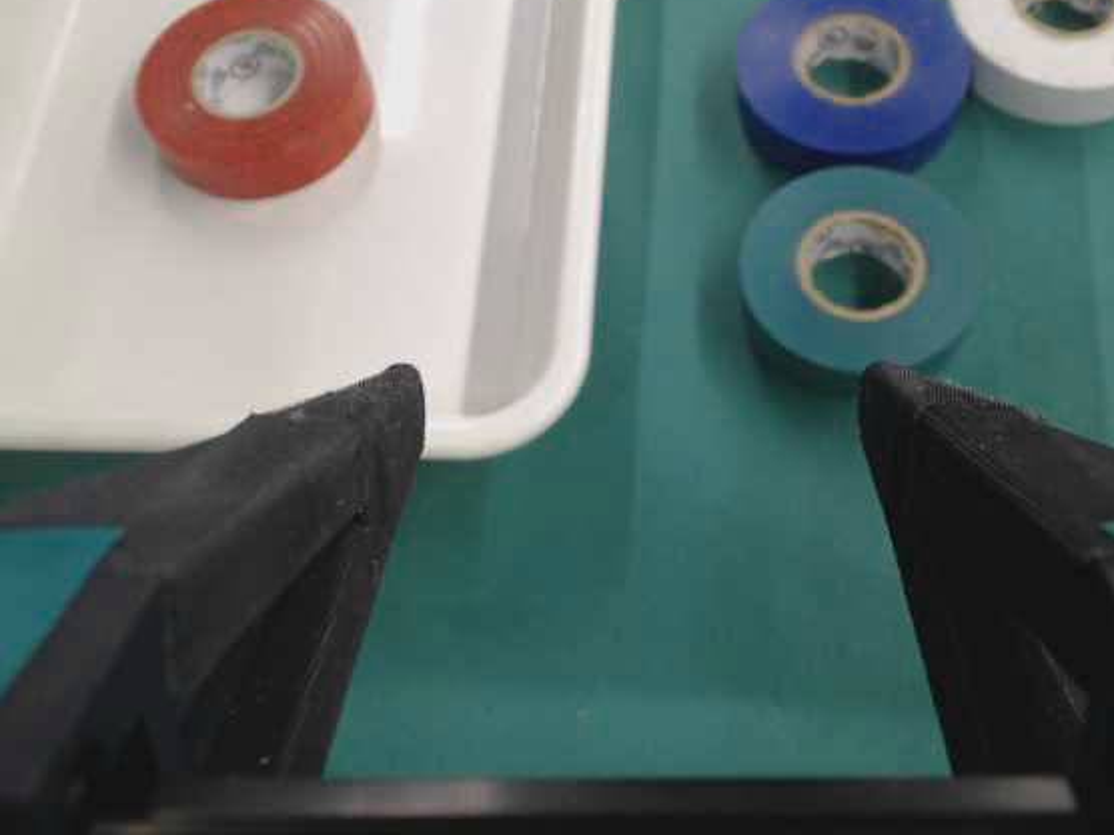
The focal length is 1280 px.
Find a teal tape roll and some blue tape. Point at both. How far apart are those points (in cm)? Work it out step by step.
Teal tape roll: at (834, 213), depth ≈ 38.2 cm
Blue tape: at (852, 15), depth ≈ 41.7 cm
Offset in the image plane ≈ 7.0 cm
Depth offset = 41.7 - 38.2 = 3.5 cm
Total distance = sqrt(offset in the image plane^2 + depth offset^2) = sqrt(7.0^2 + 3.5^2) = 7.8 cm
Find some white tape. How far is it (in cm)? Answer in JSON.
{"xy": [1070, 9], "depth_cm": 43.5}
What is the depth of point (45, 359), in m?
0.392
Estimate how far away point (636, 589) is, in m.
0.350
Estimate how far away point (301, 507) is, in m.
0.118
